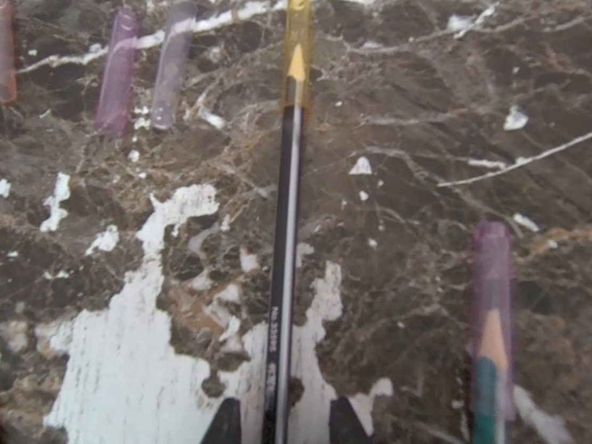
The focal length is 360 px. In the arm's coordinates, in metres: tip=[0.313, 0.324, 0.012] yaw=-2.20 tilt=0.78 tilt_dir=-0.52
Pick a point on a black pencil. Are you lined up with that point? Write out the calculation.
Black pencil: pixel (286, 225)
Where the gripper would land, going straight down: (284, 418)
Error right in the image ~ 0.001 m
Error up in the image ~ 0.049 m
Image right, in the arm's axes = (cos(yaw), sin(yaw)) = (cos(-2.20), sin(-2.20)) = (-0.589, -0.808)
Image up, in the arm's axes = (-sin(yaw), cos(yaw)) = (0.808, -0.589)
Move = error right * image right + error up * image up = 0.001 * (-0.589, -0.808) + 0.049 * (0.808, -0.589) = (0.039, -0.030) m
New position = tip + move = (0.313, 0.324) + (0.039, -0.030) = (0.352, 0.294) m
Length of the move = sqrt(0.039**2 + (-0.030)**2) = 0.049 m
Lined up (within 0.02 m)? 0.049 >= 0.02, so no
